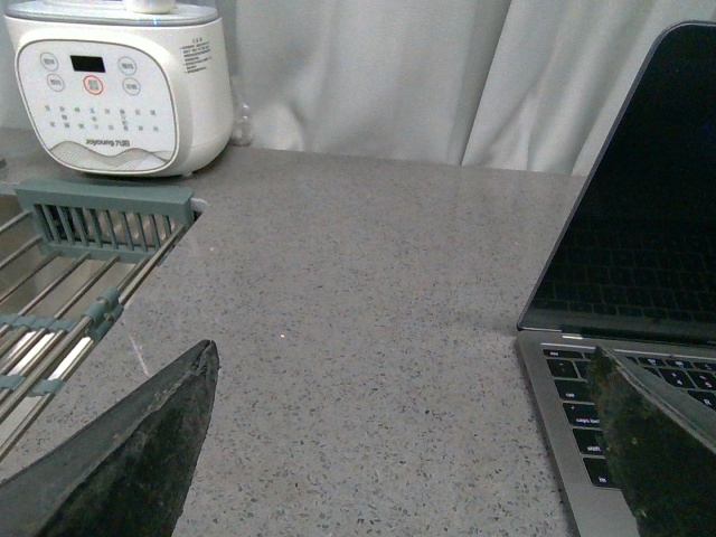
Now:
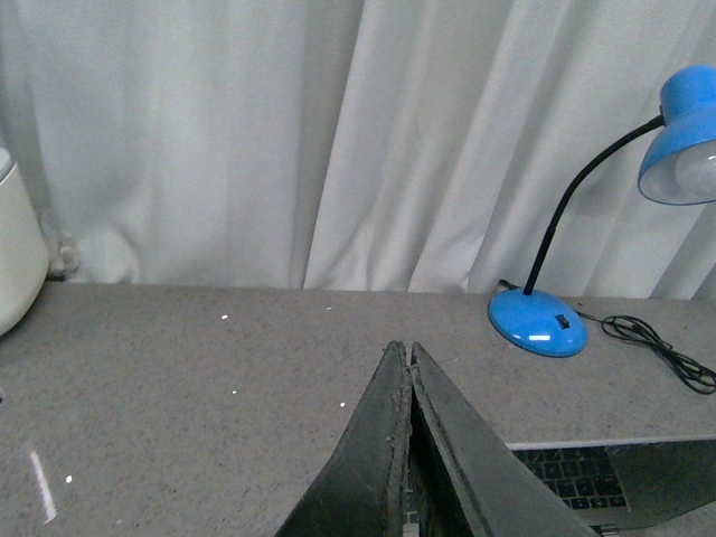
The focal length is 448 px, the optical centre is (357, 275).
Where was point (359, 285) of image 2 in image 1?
[520, 164]
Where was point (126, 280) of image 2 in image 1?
[294, 149]
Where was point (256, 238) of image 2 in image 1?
[423, 101]
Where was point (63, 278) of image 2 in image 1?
[240, 145]
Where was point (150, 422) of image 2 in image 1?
[334, 232]
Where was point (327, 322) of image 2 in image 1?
[491, 187]
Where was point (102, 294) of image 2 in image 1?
[276, 155]
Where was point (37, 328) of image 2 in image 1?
[226, 171]
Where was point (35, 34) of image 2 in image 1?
out of view
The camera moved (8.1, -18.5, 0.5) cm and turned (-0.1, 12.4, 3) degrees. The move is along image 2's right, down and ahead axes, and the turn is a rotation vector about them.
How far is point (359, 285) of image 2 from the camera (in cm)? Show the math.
Same point in image 1: (520, 164)
Lens distortion: small
Without the rotation = (520, 164) rotated by (0.1, -12.4, -3) degrees = (411, 163)
Parallax in y = 163 − 285 = -122 px
Pixels from centre = 163 − 275 = -112 px
Depth = (focal length × move down − pixels from centre × move ahead) / parallax = (448 × (-18.5) − (-112) × 0.5) / (-122) = (-8288 − (-56)) / (-122) = -8232 / (-122) = 67.5 cm
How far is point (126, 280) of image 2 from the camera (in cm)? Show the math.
Same point in image 1: (294, 149)
Lens distortion: small
Without the rotation = (294, 149) rotated by (0.1, -12.4, -3) degrees = (183, 147)
Parallax in y = 147 − 280 = -133 px
Pixels from centre = 147 − 275 = -128 px
Depth = (focal length × move down − pixels from centre × move ahead) / parallax = (448 × (-18.5) − (-128) × 0.5) / (-133) = (-8288 − (-64)) / (-133) = -8224 / (-133) = 61.8 cm
